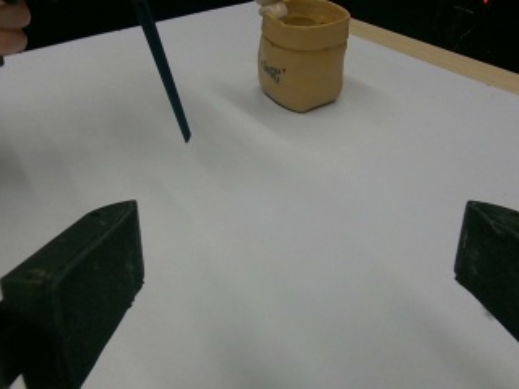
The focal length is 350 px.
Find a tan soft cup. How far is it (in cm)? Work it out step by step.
Position in the image: (302, 54)
Edge pixels: (258, 56), (344, 56)
Apparent size = 344 - 258 = 86 px
Physical size ≈ 7.6 cm
Distance from the camera = focal length · physical size / apparent size = 350 · 7.6 / 86 = 30.9 cm
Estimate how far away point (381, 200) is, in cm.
23.8
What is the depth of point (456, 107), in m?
0.325
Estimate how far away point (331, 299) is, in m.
0.186
